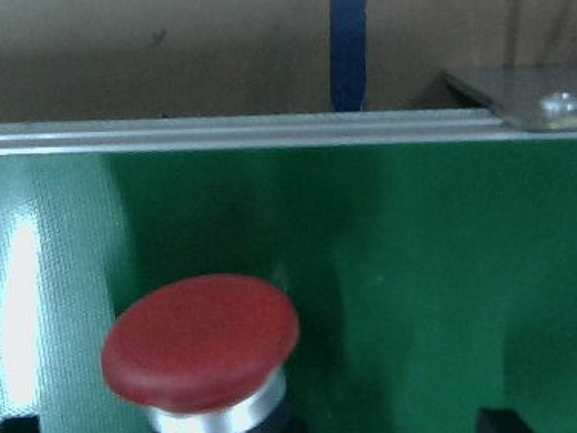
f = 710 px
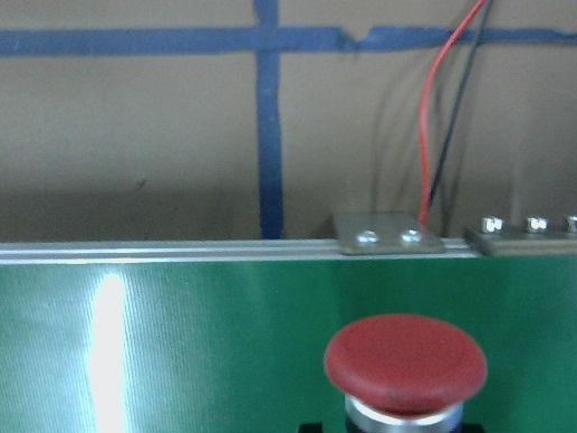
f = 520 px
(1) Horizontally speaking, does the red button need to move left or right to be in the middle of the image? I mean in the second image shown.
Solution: Left
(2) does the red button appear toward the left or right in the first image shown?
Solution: Left
